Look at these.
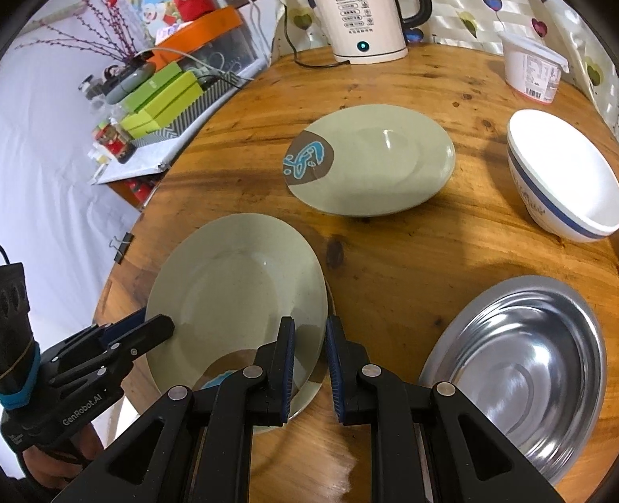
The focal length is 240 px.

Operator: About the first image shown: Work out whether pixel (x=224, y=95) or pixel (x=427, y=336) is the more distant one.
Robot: pixel (x=224, y=95)
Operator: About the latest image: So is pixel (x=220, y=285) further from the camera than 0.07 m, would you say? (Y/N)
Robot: Y
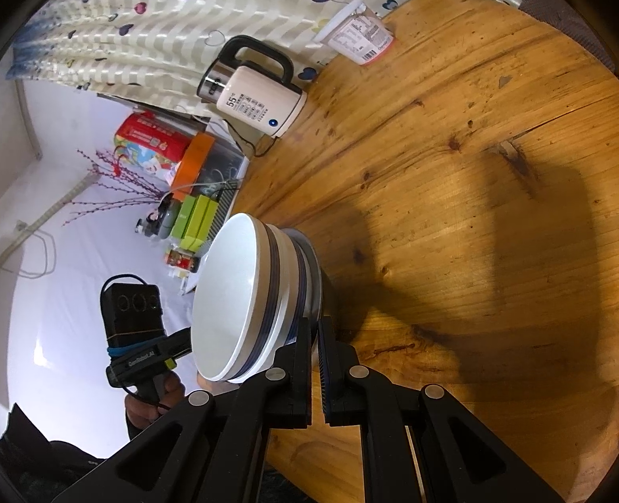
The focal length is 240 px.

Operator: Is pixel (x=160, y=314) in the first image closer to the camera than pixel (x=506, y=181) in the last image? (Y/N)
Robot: N
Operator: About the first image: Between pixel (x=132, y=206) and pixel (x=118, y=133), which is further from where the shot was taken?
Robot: pixel (x=132, y=206)
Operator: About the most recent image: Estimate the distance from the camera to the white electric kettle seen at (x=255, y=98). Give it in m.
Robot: 0.450
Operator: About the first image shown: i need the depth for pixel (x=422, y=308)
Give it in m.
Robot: 0.138
